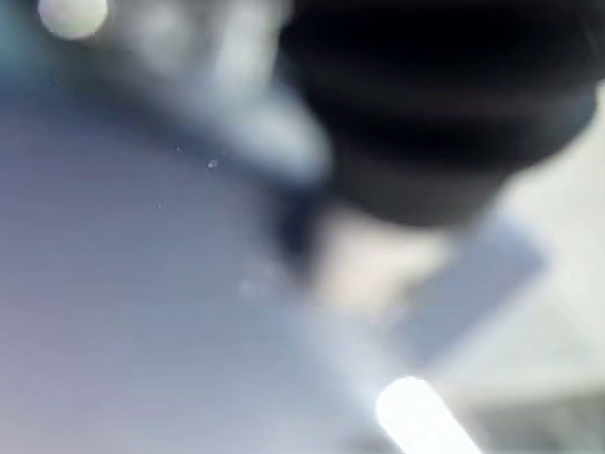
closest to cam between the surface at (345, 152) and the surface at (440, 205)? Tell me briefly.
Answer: The surface at (345, 152) is nearer.
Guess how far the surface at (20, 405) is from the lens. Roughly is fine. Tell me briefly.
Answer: Its depth is about 0.19 m.
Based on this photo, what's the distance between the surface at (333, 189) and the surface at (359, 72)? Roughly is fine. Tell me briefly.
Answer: They're about 0.07 m apart.
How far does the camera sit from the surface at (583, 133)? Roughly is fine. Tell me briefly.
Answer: Looks like 0.09 m.
